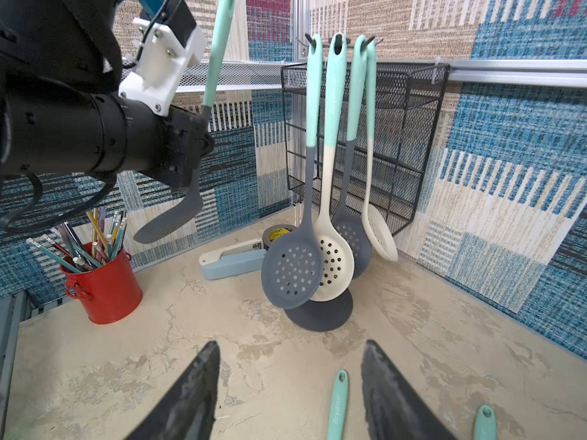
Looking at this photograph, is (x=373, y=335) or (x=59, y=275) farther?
(x=59, y=275)

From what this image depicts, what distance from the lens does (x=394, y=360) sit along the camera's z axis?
0.402 m

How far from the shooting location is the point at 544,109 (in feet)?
1.234

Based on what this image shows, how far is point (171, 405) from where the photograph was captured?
0.064 metres

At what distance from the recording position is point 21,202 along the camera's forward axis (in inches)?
18.33

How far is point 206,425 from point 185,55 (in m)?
0.249

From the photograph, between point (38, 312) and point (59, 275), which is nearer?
point (38, 312)

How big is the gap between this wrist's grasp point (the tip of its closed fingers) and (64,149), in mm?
173

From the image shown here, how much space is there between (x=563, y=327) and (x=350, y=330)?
37.1 cm

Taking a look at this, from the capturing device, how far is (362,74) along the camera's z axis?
0.927ft

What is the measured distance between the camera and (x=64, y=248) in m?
0.424

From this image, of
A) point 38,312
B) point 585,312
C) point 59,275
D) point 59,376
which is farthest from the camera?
point 59,275

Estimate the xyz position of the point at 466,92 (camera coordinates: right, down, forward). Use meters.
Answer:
(0.312, -0.213, 0.445)

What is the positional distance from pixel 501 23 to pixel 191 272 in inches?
27.63

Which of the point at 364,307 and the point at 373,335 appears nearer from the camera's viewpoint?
the point at 373,335

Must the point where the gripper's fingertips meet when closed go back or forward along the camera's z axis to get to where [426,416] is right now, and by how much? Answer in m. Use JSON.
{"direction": "back", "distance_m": 0.032}

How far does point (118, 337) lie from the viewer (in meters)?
0.432

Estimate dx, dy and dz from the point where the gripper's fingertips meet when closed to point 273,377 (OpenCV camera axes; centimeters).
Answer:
(-3.0, 17.5, 28.4)

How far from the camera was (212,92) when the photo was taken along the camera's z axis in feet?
0.913

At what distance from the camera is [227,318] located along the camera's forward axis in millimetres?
464

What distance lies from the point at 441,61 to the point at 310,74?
290 mm

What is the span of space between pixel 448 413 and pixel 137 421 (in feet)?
1.386

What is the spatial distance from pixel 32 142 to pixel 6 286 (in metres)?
0.596

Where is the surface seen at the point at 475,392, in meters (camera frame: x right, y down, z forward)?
(0.266, 0.235, 0.364)

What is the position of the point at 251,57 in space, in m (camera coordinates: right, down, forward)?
(-0.107, -0.385, 0.624)

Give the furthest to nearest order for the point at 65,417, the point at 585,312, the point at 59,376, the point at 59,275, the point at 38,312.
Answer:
the point at 59,275
the point at 38,312
the point at 585,312
the point at 59,376
the point at 65,417

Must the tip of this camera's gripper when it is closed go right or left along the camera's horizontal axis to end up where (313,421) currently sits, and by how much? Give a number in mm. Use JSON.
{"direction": "right", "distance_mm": 27}
